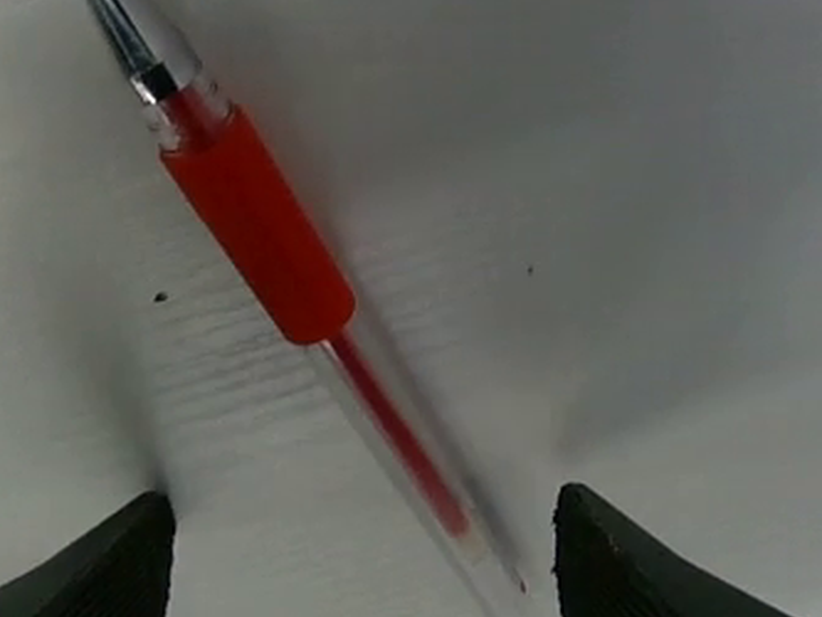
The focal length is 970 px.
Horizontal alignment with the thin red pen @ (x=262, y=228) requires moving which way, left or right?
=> left
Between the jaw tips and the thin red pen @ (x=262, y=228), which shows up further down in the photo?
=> the jaw tips
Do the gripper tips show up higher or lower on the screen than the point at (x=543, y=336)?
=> lower
